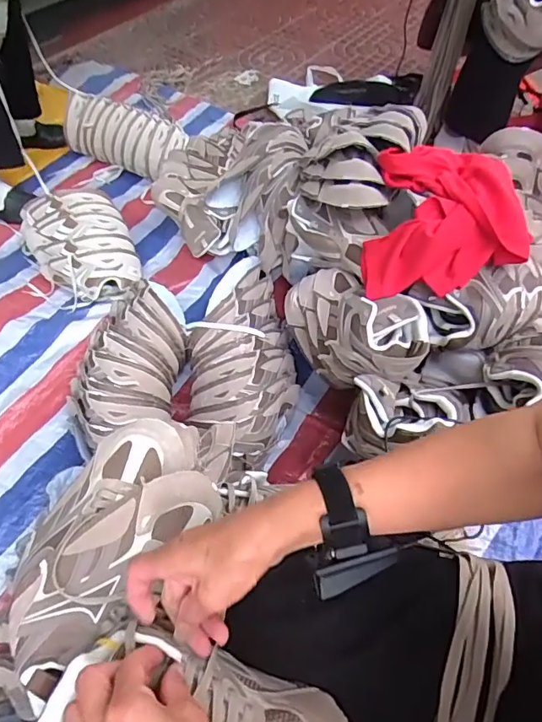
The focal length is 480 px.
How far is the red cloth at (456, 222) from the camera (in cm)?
75.1
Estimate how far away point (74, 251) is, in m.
1.018
